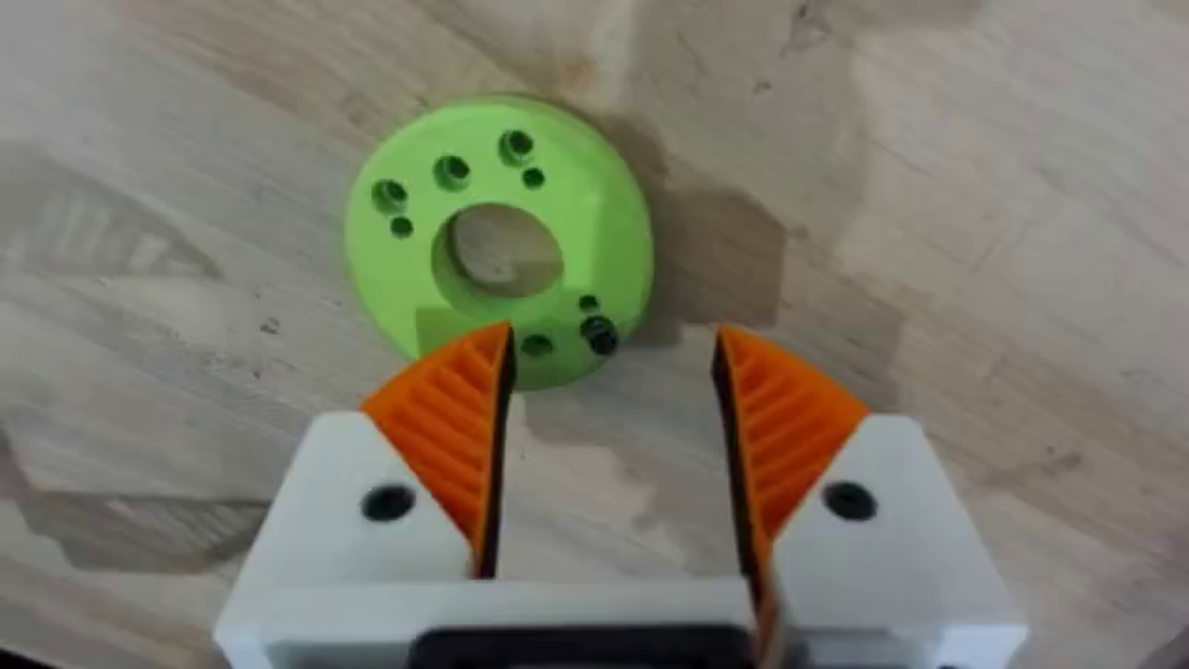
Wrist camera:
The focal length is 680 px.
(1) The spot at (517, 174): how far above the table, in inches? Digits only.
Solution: 0.8
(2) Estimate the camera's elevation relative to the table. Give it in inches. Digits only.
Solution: 7.7
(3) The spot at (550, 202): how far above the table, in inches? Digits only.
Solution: 0.7
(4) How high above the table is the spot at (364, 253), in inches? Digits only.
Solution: 0.8
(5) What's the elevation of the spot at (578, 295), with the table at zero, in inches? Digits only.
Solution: 0.8
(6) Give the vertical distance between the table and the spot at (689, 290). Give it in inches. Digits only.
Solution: 0.0
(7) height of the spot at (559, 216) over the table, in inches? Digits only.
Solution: 0.7
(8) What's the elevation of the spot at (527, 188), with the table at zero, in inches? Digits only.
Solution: 0.8
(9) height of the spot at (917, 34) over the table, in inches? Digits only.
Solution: 0.0
